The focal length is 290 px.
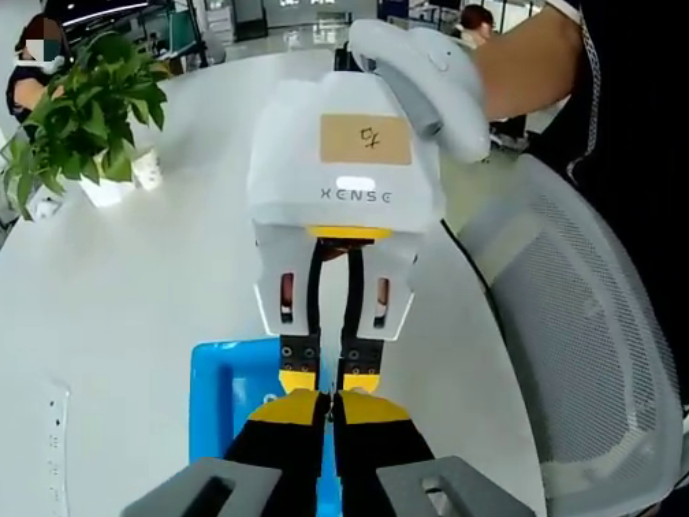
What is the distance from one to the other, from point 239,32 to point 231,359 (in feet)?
20.836

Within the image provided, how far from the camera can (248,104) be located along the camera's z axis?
0.731 metres

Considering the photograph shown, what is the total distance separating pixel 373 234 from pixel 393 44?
0.062 m

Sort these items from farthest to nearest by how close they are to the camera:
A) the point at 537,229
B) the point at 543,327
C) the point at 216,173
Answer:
the point at 216,173 > the point at 537,229 > the point at 543,327

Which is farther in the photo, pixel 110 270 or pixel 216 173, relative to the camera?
pixel 216 173

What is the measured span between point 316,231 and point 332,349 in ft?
0.759

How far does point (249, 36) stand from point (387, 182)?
6360 millimetres

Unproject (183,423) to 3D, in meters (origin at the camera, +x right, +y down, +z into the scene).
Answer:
(-0.165, 0.173, 0.231)

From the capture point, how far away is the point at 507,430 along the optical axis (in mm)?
230

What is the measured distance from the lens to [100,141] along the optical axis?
0.324 meters

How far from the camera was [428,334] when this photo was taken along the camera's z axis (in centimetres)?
30.6

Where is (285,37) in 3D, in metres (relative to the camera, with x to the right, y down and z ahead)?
(-0.986, -3.943, 3.959)

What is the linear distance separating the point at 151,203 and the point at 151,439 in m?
0.417

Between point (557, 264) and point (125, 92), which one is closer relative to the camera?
point (557, 264)

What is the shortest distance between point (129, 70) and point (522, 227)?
2.145 feet

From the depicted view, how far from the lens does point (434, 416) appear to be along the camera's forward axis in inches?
9.75

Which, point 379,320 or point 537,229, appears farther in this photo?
point 537,229

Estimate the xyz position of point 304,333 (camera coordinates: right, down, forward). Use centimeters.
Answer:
(-2.1, 4.0, 14.9)

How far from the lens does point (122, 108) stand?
343 mm

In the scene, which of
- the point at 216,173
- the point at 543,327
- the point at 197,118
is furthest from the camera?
the point at 197,118

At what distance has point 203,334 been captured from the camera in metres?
0.298

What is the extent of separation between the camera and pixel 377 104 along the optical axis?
3.02 inches

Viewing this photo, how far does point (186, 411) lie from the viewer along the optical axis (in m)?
0.240
